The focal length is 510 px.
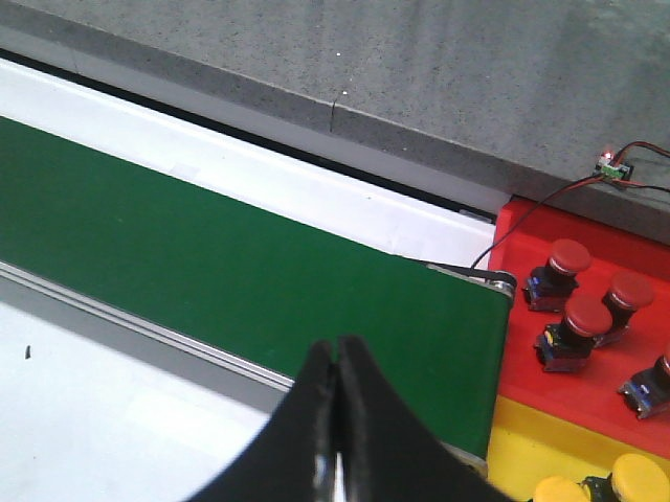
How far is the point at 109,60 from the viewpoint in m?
0.64

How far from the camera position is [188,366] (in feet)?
1.46

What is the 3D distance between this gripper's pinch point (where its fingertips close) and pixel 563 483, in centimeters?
29.5

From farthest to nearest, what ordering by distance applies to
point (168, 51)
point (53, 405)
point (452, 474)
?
point (168, 51) → point (53, 405) → point (452, 474)

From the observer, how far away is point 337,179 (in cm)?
63.1

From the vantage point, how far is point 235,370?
15.18 inches

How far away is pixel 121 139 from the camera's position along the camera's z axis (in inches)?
24.86

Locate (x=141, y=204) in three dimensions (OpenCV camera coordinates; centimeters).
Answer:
(-17.2, -3.1, 46.8)

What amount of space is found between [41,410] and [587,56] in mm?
771

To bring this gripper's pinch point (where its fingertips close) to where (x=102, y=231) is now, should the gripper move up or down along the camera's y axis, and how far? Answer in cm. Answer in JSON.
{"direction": "up", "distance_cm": 3.8}

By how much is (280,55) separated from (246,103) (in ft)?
0.24

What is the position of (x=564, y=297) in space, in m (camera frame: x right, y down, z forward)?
(0.229, 0.057, 0.510)

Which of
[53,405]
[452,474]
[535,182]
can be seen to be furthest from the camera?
[535,182]

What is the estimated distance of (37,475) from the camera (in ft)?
1.22

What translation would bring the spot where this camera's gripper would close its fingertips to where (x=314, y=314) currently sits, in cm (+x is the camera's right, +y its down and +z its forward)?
(-1.7, 2.8, 29.6)

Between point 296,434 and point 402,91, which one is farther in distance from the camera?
point 402,91

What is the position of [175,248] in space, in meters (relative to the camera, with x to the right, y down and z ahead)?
(-0.133, 0.008, 0.439)

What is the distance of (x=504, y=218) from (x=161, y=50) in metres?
0.43

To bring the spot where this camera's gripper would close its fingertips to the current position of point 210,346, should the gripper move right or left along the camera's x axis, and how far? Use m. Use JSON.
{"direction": "left", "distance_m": 0.092}

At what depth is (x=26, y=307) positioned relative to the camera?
0.46 m

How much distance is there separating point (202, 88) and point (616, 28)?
64.4cm

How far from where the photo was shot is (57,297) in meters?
0.41

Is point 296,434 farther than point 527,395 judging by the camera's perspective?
No

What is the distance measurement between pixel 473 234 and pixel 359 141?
16.9cm

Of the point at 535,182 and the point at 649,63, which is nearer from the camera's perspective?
the point at 535,182

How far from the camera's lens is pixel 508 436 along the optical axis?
1.424 feet

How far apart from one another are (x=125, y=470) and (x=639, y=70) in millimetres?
778
